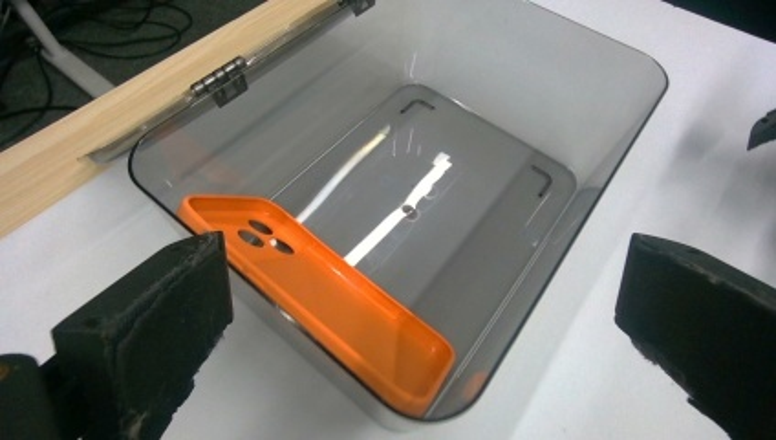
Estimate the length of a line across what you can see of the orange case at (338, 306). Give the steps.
True size: about 16.4 cm
Edges: (206, 196), (438, 389)
Size in pixels = sqrt((438 - 206)^2 + (389 - 196)^2) = 302 px
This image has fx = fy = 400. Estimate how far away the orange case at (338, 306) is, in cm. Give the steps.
Distance = focal length * true size / size in pixels = 400 * 16.4 / 302 = 21.7 cm
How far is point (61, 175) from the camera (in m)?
0.30
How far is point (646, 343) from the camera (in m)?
0.08
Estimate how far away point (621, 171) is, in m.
0.30
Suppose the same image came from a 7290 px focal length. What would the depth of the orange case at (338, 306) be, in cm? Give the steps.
Distance = focal length * true size / size in pixels = 7290 * 16.4 / 302 = 395.9 cm
